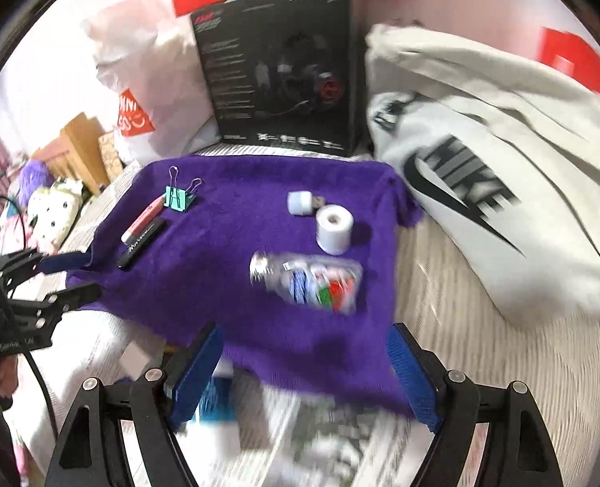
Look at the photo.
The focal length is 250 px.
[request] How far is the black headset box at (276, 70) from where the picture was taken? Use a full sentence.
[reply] In this image, the depth of the black headset box at (276, 70) is roughly 242 millimetres.
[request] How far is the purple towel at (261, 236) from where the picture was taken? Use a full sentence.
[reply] In this image, the depth of the purple towel at (261, 236) is roughly 235 millimetres.
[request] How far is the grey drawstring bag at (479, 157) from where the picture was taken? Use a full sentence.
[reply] In this image, the depth of the grey drawstring bag at (479, 157) is roughly 147 millimetres.
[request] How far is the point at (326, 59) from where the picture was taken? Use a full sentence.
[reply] In this image, the depth of the point at (326, 59) is roughly 214 millimetres.
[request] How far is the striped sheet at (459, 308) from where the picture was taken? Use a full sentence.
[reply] In this image, the depth of the striped sheet at (459, 308) is roughly 175 millimetres.
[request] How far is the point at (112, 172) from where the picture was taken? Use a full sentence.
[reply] In this image, the depth of the point at (112, 172) is roughly 643 millimetres.
